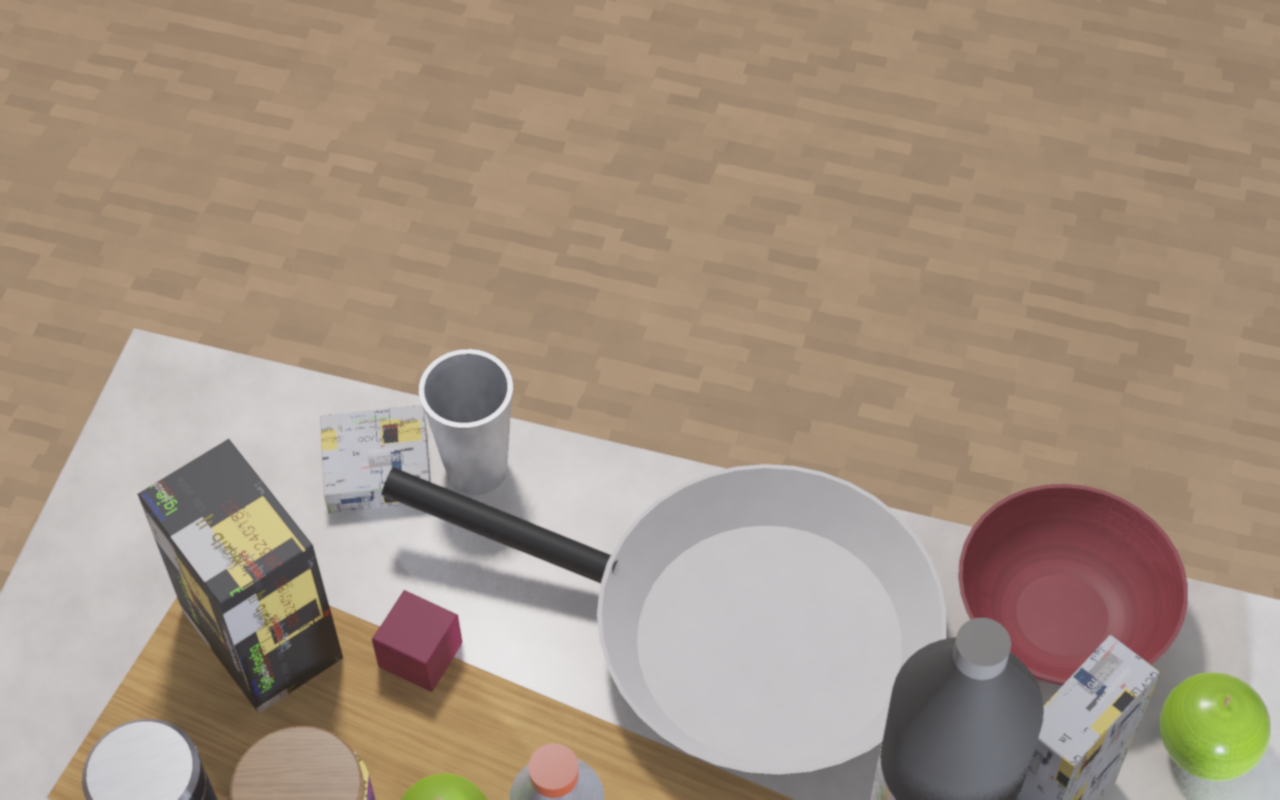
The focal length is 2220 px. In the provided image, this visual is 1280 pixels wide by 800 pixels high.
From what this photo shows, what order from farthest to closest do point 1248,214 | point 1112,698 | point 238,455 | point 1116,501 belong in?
point 1248,214 > point 1116,501 > point 238,455 > point 1112,698

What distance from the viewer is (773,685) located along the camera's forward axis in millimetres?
1539

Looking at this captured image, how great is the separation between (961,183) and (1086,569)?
137.4cm

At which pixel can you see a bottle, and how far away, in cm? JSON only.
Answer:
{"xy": [960, 720], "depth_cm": 123.7}

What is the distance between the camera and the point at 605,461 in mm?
1646

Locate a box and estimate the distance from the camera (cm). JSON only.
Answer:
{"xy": [1090, 726], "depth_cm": 134.3}

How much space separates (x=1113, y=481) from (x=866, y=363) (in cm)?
33.3

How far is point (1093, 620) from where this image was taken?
1.564m

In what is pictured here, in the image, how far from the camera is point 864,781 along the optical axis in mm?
1503

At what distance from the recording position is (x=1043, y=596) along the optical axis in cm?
157.5

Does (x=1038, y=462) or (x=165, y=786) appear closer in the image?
(x=165, y=786)

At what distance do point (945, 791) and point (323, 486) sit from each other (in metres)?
0.547

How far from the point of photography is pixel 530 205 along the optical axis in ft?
9.454

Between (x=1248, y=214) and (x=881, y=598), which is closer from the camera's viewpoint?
(x=881, y=598)

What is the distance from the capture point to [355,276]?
2821mm

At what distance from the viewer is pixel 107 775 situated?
139.2 centimetres

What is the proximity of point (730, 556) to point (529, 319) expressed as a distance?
122.1 centimetres

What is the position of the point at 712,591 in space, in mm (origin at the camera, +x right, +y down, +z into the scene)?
(52, 137, 1580)

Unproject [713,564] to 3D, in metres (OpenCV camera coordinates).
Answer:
(0.053, 0.118, 1.592)
